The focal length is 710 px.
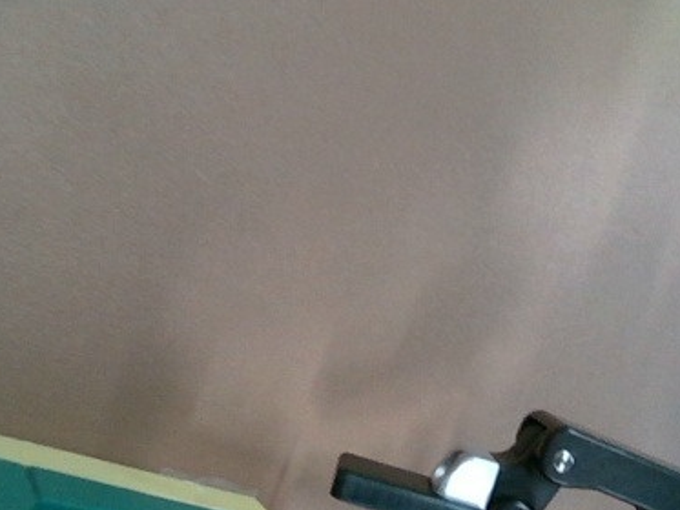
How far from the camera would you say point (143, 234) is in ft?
0.569

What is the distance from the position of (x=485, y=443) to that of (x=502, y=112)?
117 millimetres

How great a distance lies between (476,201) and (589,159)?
2.27 inches

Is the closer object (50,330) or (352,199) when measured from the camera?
(50,330)

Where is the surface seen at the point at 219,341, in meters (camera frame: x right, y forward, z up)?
(-0.031, 0.188, -0.023)

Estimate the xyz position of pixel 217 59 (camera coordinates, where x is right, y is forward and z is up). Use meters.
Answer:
(-0.029, 0.177, 0.047)

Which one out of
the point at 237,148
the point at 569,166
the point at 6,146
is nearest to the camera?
the point at 6,146

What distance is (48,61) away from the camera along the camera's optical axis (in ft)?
0.518

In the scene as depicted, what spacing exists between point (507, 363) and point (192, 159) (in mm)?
135

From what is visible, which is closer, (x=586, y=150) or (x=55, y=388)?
(x=55, y=388)

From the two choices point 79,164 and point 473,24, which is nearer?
point 79,164

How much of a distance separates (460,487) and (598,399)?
0.150m

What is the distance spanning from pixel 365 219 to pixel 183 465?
85 mm

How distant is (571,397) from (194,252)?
16.8cm

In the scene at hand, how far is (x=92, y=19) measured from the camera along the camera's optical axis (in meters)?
0.161

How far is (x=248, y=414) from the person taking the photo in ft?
0.640

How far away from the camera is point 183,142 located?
0.176m

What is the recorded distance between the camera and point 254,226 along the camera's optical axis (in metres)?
0.189

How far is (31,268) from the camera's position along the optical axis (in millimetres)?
162

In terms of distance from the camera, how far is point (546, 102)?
9.44 inches

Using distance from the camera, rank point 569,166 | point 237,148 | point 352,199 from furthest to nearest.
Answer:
point 569,166
point 352,199
point 237,148

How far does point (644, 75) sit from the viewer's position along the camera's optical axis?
26.6 centimetres

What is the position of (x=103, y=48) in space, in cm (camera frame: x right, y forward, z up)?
(-5.2, 16.3, 4.5)
